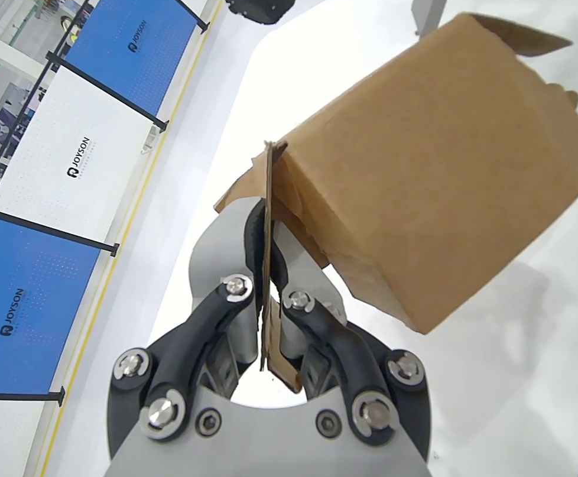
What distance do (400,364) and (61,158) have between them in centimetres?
297.5

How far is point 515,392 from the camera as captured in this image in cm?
21.7

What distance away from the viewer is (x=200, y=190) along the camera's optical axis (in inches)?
74.85

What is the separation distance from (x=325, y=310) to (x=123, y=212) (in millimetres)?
2973

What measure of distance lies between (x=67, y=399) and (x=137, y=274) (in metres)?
1.255

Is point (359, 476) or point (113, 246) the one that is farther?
point (113, 246)

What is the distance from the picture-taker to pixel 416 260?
0.110 metres

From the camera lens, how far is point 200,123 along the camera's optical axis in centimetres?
229.9

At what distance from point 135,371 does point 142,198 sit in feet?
9.282

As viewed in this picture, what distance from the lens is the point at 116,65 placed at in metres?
2.449

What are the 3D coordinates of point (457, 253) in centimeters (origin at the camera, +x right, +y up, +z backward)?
(6.3, -0.6, -11.1)

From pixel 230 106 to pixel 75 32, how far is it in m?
1.718

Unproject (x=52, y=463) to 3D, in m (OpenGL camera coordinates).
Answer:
(-1.858, -1.787, -2.000)

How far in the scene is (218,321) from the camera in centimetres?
8.2

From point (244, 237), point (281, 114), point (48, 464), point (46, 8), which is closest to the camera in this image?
point (244, 237)

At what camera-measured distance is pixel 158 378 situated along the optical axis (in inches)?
2.58

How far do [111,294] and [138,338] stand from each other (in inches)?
28.78

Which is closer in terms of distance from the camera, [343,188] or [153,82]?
[343,188]

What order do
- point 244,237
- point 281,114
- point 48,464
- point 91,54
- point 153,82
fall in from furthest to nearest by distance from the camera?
point 153,82, point 91,54, point 48,464, point 281,114, point 244,237

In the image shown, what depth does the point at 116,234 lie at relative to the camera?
2541mm

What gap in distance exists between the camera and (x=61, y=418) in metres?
2.124

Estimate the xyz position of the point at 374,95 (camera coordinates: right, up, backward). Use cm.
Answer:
(3.2, 5.4, -10.5)

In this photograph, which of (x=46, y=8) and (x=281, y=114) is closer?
(x=281, y=114)
